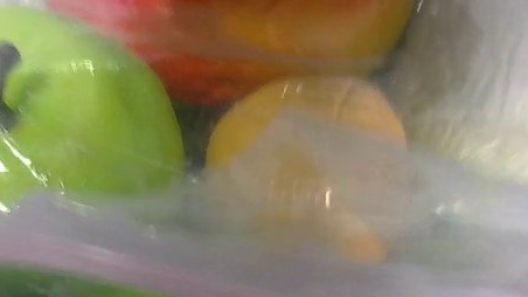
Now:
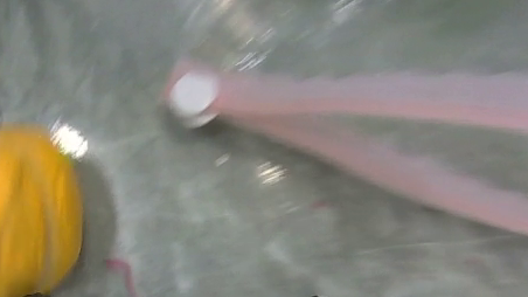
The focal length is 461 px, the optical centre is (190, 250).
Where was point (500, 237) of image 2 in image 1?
out of view
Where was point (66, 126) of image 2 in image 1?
out of view
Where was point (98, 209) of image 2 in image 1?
out of view
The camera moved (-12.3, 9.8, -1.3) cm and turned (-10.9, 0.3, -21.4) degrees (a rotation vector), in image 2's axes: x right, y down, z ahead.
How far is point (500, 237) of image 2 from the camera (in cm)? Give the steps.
Match in image 1: out of view, so can't triangulate
Estimated depth: about 18.3 cm
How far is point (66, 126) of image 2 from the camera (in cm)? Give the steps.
Match in image 1: out of view, so can't triangulate
Estimated depth: about 18.1 cm
